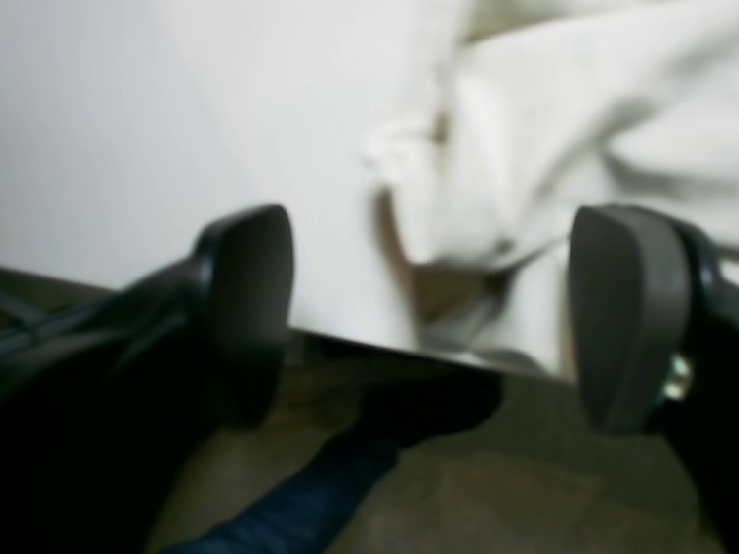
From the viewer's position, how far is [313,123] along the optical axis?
156 millimetres

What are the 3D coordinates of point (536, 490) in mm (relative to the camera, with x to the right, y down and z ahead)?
(307, 390, 950)

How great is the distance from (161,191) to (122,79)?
0.037m

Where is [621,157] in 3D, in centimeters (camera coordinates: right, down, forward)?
(5.9, -2.8, 11.9)

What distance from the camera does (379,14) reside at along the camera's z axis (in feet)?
0.466

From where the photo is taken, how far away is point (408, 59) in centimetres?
14.1

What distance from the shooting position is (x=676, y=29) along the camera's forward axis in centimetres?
11.2

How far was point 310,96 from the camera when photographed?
0.509 ft

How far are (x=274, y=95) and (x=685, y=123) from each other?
111 millimetres

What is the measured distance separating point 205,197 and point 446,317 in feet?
0.281

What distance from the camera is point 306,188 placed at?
0.529 feet

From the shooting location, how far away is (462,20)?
0.131 m

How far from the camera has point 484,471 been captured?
0.988 m

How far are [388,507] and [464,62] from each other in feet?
3.562

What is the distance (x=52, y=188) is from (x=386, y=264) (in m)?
0.128

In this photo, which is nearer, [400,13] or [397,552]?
[400,13]

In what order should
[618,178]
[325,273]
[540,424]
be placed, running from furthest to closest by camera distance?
[540,424], [325,273], [618,178]

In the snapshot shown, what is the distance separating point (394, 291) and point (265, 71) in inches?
2.91

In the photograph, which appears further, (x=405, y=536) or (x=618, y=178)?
(x=405, y=536)

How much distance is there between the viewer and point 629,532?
2.911 ft

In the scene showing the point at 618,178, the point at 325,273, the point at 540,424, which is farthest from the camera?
the point at 540,424

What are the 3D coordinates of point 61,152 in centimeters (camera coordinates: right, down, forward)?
(-10.5, -4.3, 19.9)
